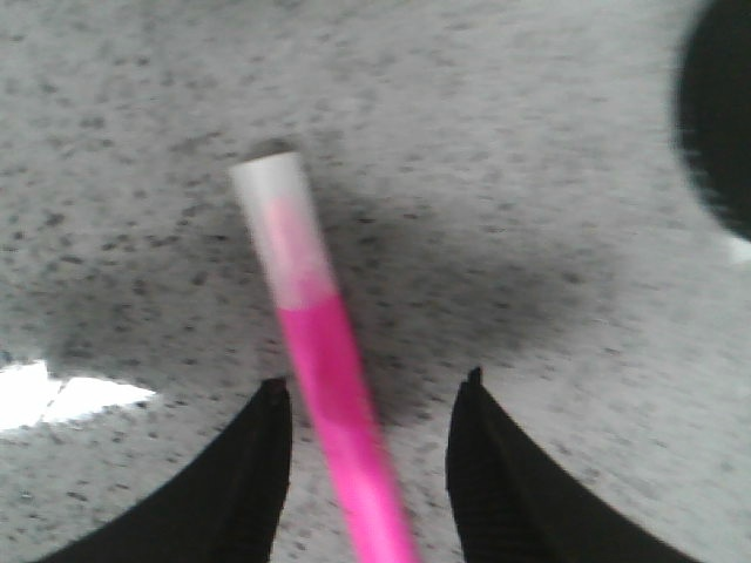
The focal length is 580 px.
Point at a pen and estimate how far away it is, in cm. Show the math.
Pixel: (329, 387)
Opposite edges: (296, 373), (358, 353)
Size in the image = √((358 − 296)² + (373 − 353)²) = 65 px
Actual size ≈ 1.6 cm
Depth = focal length × actual size ÷ size in the image = 580 × 1.6 ÷ 65 = 14.3 cm
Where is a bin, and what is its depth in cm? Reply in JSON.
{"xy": [718, 117], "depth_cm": 15.9}
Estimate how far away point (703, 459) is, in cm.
18.3
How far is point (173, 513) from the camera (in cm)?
6.9
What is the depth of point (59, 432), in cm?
13.8
